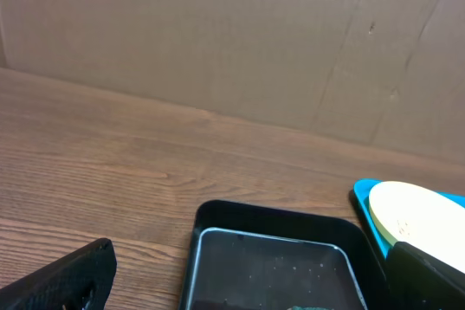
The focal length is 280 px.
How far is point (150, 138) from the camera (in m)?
0.461
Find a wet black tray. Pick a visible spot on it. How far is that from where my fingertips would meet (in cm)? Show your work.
Where the fingertips would meet: pixel (249, 254), depth ≈ 9.5 cm
Wet black tray: pixel (277, 259), depth ≈ 30.3 cm
Forward = object depth − fingertip depth = 30.3 − 9.5 = 20.8 cm
Right of the fingertips ≈ 2.8 cm
Down from the fingertips ≈ 7.9 cm
Distance = √(forward² + right² + down²) = √(20.8² + 2.8² + 7.9²) = 22.4 cm
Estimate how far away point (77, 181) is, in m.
0.341
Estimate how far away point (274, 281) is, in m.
0.278
